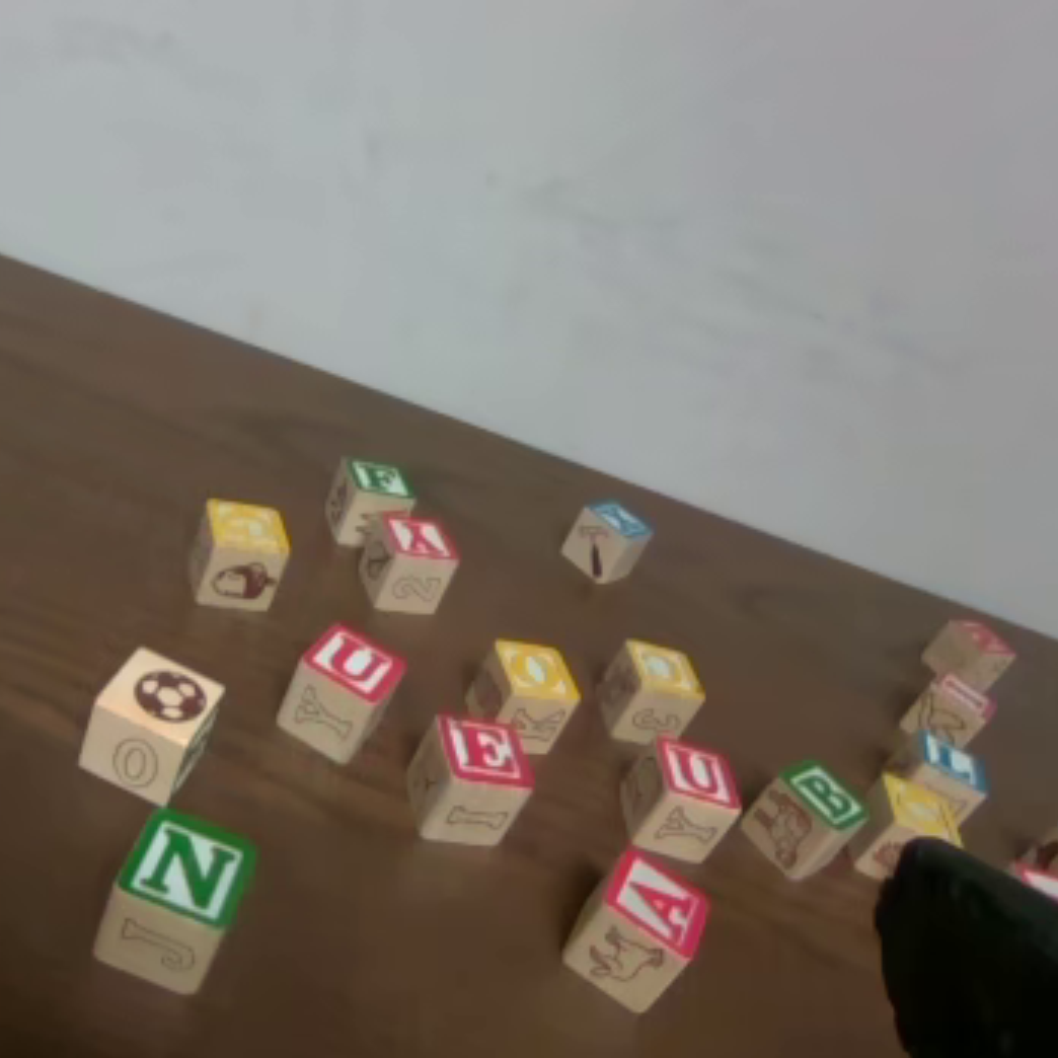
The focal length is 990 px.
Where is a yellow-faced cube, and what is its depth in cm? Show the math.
Position in the image: (521, 697)
Edge pixels: (483, 664), (569, 717)
Span in the image = √((569 - 483)² + (717 - 664)²) = 101 px
Real span ≈ 3.8 cm
Distance from the camera = focal length · real span / span in the image = 990 · 3.8 / 101 = 37.2 cm
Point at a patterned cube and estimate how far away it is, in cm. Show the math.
Position in the image: (676, 791)
Edge pixels: (625, 784), (732, 817)
Span in the image = √((732 - 625)² + (817 - 784)²) = 112 px
Real span ≈ 4.0 cm
Distance from the camera = focal length · real span / span in the image = 990 · 4.0 / 112 = 35.4 cm
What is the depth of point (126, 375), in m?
0.518
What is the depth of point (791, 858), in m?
0.378
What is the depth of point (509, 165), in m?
0.553
